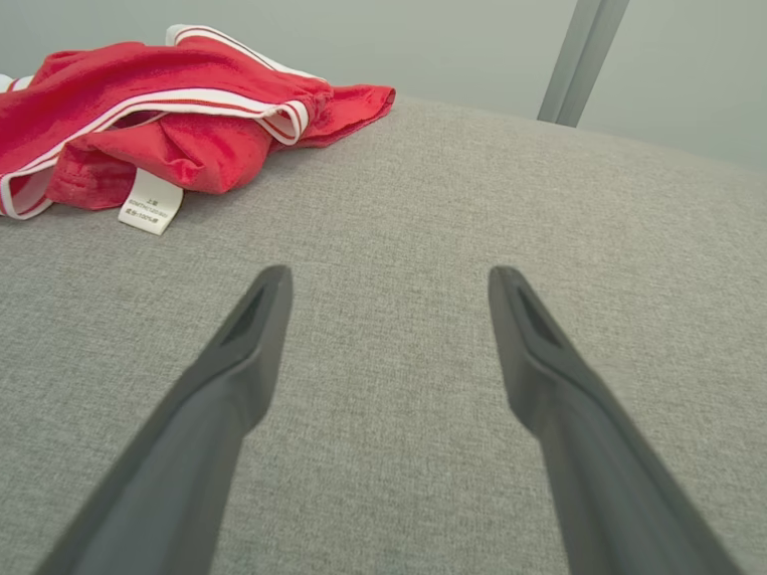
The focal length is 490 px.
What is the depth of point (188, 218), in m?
0.259
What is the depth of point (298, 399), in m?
0.191
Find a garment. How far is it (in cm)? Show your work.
Position in the image: (180, 111)
Edges: (103, 49), (123, 198)
Size in pixels = √((123 − 103)² + (198 − 49)²) = 150 px
Physical size ≈ 8.2 cm
Depth = focal length × physical size / size in pixels = 490 × 8.2 / 150 = 26.8 cm
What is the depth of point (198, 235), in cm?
25.0
